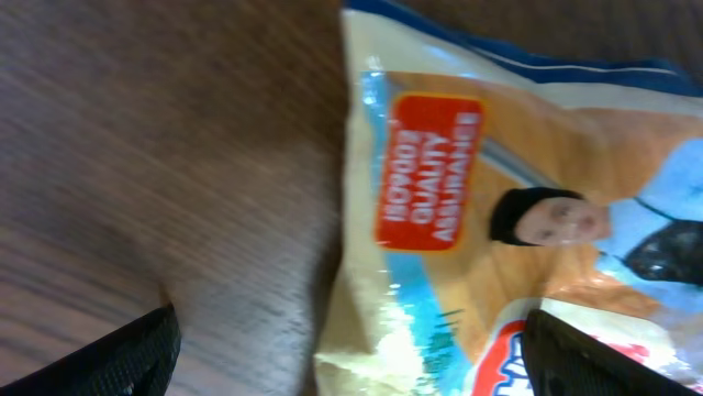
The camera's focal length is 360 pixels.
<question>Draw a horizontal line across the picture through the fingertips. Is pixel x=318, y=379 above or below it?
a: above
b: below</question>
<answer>b</answer>
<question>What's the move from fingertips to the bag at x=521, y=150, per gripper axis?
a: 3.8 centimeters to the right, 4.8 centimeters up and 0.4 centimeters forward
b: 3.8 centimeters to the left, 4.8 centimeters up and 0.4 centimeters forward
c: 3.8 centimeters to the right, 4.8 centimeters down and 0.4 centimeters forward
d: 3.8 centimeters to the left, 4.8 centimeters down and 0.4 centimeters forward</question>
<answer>a</answer>
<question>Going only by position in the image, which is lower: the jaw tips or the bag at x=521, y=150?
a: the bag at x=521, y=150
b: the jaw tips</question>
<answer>b</answer>
